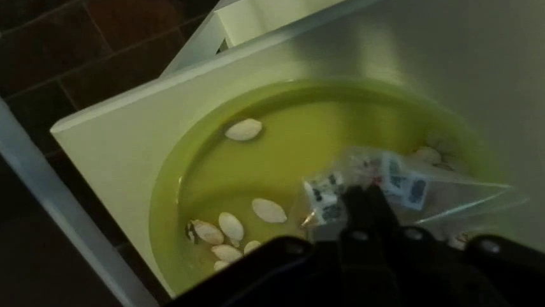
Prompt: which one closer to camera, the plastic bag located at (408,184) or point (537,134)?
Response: plastic bag located at (408,184)

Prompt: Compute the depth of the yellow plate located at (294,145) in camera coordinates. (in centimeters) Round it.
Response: 23

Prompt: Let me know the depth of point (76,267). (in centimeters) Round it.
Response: 110

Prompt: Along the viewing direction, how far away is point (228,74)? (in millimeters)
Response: 222

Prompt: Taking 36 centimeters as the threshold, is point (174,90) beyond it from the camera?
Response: No.

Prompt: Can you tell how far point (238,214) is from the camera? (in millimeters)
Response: 253

